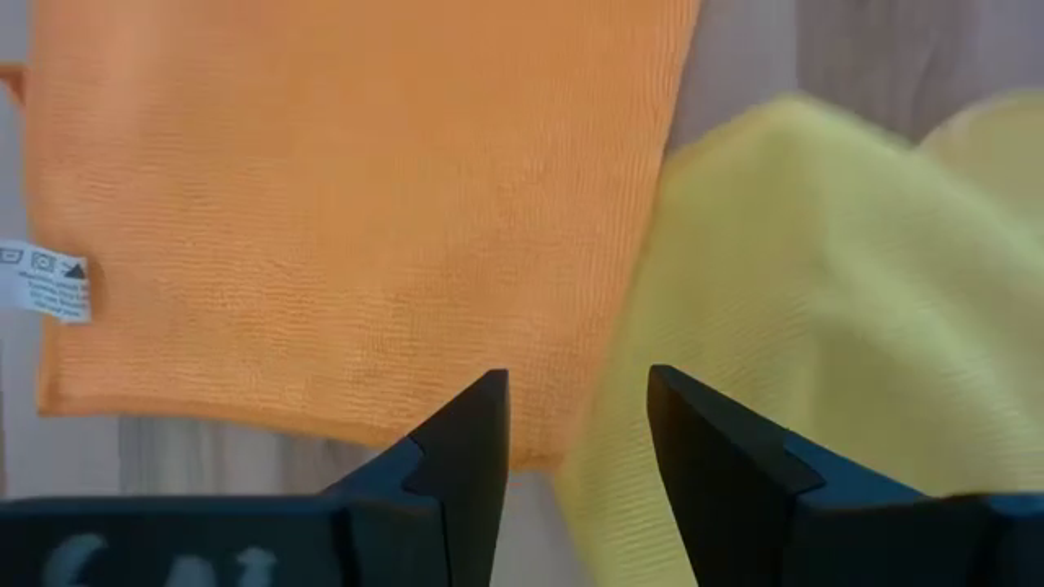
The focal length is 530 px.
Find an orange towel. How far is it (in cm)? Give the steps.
Position in the image: (343, 176)
Edge pixels: (33, 233), (641, 233)
Apparent span = 641 - 33 = 608 px
Actual span ≈ 17.7 cm
Depth = focal length * actual span / apparent span = 530 * 17.7 / 608 = 15.4 cm
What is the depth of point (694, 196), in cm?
13.5
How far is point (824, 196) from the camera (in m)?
0.123
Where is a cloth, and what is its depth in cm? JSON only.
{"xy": [839, 286], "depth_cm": 11.9}
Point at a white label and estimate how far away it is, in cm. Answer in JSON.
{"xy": [44, 286], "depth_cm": 15.3}
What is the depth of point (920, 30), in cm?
14.3
